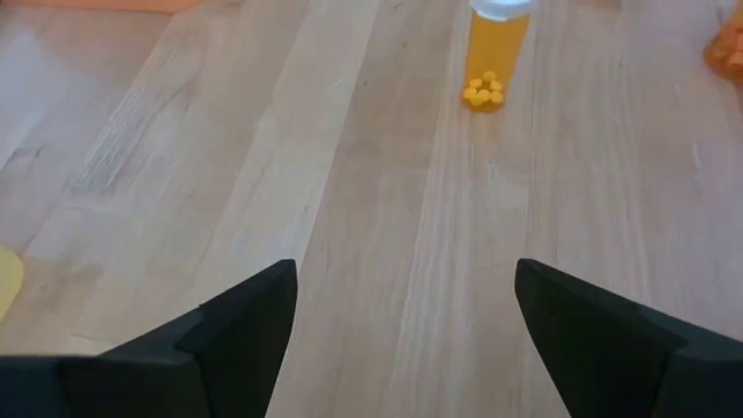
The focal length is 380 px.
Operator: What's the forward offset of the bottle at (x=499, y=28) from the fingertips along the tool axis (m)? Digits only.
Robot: 0.066
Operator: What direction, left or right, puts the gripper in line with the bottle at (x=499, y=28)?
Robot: right
